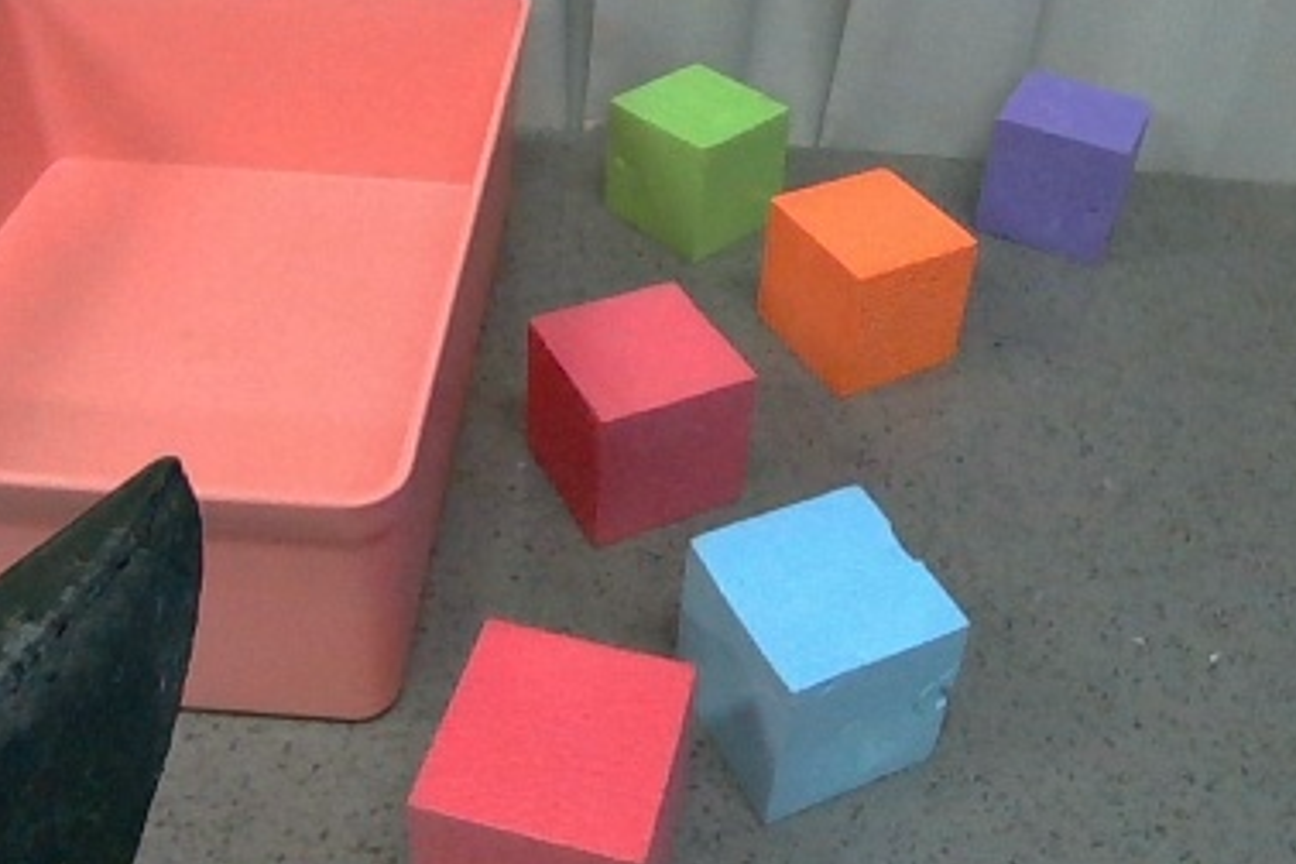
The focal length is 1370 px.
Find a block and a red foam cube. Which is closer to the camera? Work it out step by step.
Block: pixel (550, 783), depth ≈ 32.8 cm
Red foam cube: pixel (642, 406), depth ≈ 44.6 cm
Compare the depths: 32.8 < 44.6
Answer: block
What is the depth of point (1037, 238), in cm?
64.8
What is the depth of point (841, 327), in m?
0.538
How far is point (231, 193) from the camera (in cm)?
63.9
